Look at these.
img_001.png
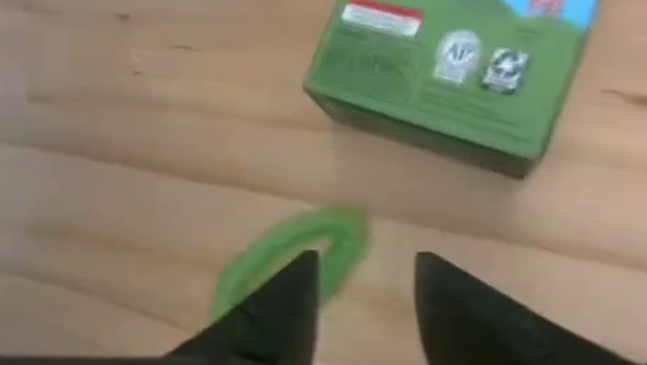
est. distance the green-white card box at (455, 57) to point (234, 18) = 0.102 meters
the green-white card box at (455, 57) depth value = 0.128 meters
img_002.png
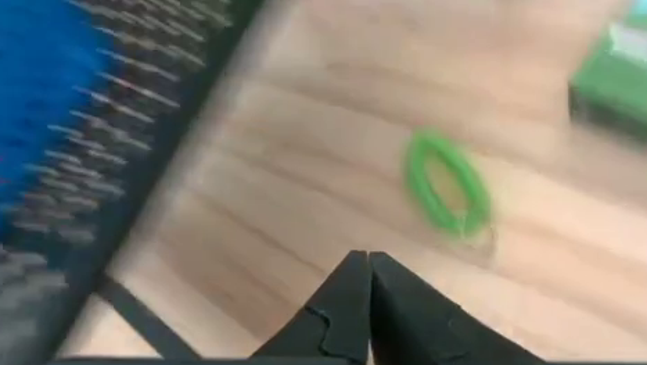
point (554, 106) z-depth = 0.226 meters
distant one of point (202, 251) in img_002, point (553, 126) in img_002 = Point (202, 251) in img_002
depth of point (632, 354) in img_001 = 0.125 meters
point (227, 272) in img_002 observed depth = 0.277 meters
